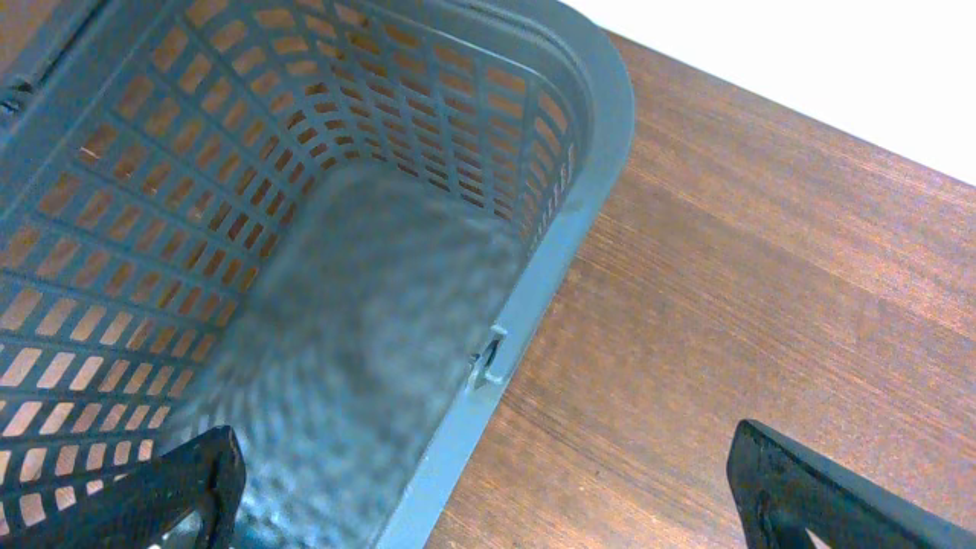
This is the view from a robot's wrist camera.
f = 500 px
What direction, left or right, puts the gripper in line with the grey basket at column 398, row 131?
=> Left
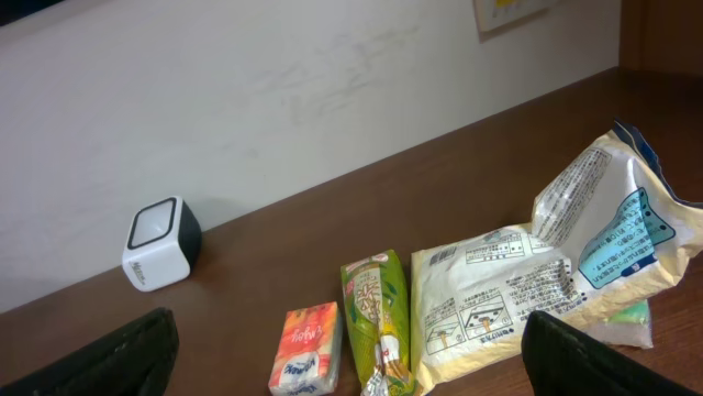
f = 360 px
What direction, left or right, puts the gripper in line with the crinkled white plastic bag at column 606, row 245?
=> Right
